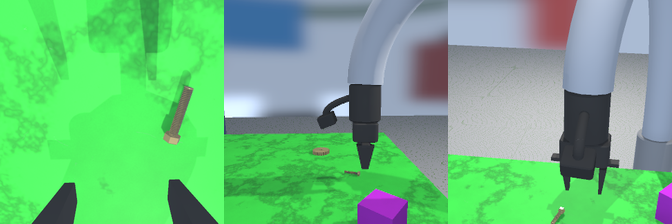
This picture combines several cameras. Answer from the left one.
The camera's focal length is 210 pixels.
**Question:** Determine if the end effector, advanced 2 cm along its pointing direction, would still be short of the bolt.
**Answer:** yes

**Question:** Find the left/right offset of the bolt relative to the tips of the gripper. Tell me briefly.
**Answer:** The left/right gap between the gripper fingers and the bolt measures 3.5 cm right.

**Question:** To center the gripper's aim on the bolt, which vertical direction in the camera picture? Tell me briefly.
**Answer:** Per the wrist feed, pointing the jaws at the bolt needs a move up.

